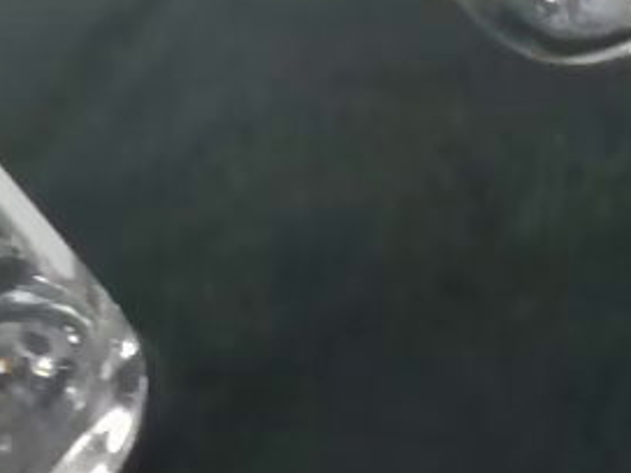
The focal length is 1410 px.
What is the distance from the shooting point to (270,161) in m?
0.24

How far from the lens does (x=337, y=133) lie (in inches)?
9.24

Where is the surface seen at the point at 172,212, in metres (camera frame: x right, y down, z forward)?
(-0.025, -0.004, 0.243)

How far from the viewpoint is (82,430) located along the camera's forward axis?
190 mm

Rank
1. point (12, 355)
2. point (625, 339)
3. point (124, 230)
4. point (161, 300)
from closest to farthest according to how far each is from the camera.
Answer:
1. point (625, 339)
2. point (12, 355)
3. point (161, 300)
4. point (124, 230)

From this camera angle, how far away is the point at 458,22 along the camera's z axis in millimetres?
243

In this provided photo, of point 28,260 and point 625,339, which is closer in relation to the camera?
point 625,339

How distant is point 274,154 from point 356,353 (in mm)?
62

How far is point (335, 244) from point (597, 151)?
0.04 metres

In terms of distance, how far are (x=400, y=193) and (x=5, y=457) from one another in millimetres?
69

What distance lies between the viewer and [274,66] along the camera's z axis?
266 millimetres

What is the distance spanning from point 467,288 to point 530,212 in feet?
0.05

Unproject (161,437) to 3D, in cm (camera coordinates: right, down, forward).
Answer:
(-2.1, 2.8, 19.6)

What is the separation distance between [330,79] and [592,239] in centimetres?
8.2

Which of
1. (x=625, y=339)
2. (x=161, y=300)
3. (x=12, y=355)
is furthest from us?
(x=161, y=300)

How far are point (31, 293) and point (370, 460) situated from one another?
5.2 cm

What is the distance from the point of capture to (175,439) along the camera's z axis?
0.634ft

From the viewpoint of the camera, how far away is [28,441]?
18.5cm

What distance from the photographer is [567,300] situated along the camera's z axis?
0.17 metres

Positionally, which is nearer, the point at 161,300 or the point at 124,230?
the point at 161,300

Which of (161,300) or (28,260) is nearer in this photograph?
(28,260)

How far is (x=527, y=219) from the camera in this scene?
190 millimetres

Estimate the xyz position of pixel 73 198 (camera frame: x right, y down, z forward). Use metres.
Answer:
(-0.046, -0.007, 0.267)
